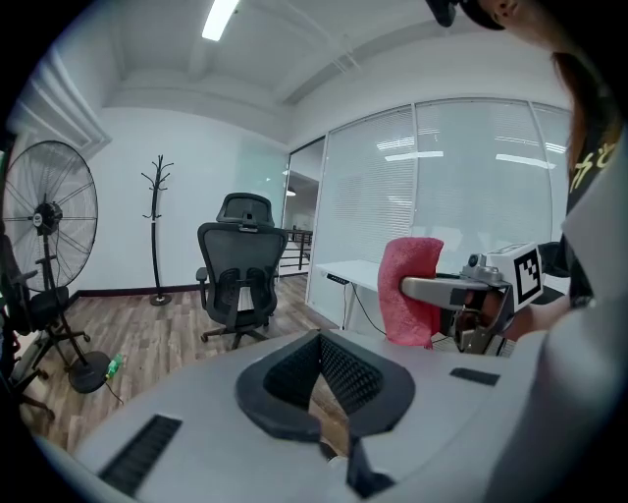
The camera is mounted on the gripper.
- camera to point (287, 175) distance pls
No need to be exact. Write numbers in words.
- two hundred forty-four centimetres
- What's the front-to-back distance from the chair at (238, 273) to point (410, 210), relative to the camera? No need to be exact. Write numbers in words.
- twenty centimetres
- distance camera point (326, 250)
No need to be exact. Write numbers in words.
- one hundred seventy-nine centimetres
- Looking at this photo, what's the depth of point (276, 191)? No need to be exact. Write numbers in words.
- two hundred thirty-five centimetres
